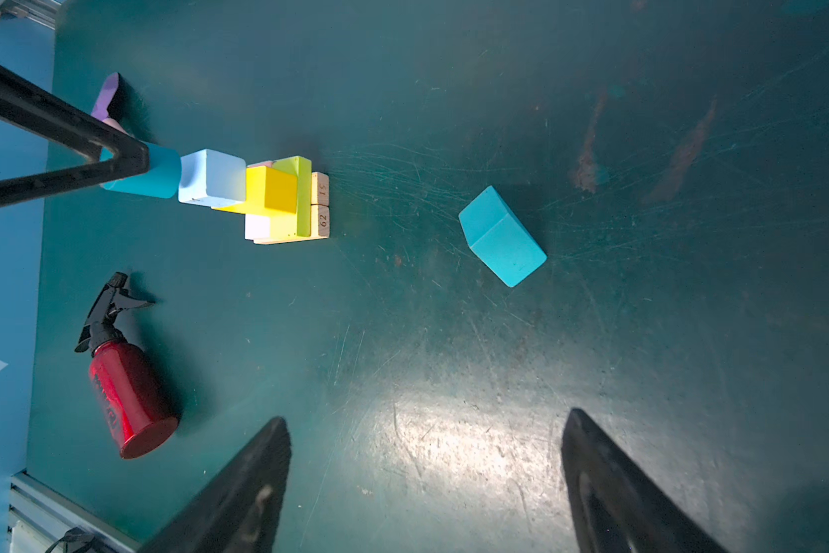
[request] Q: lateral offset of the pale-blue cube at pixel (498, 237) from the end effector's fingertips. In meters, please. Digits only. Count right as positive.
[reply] 0.049
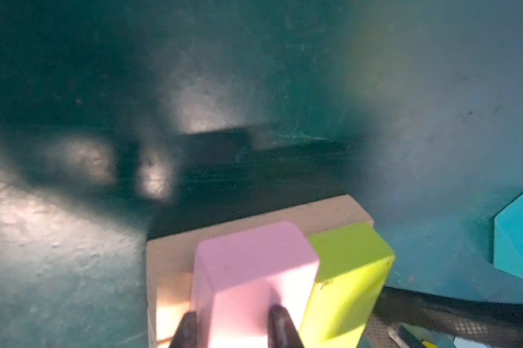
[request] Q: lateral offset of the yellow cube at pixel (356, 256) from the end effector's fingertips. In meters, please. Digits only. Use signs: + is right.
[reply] 0.037
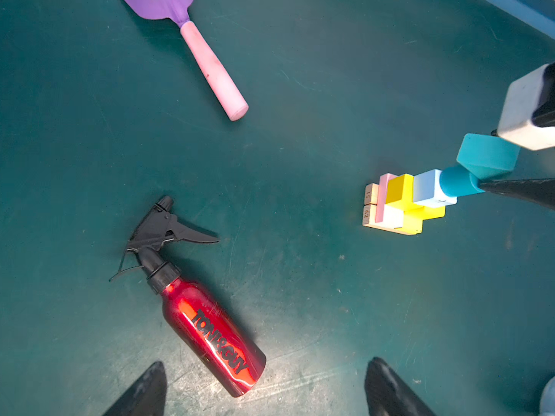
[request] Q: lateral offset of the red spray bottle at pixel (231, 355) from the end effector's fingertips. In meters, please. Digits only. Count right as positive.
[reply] -0.029
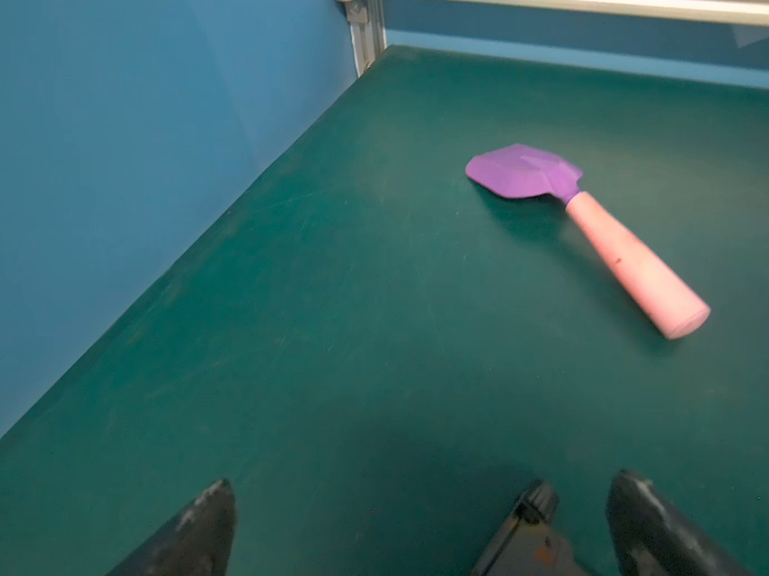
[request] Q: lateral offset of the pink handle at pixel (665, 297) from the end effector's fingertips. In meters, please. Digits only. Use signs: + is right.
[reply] 0.138
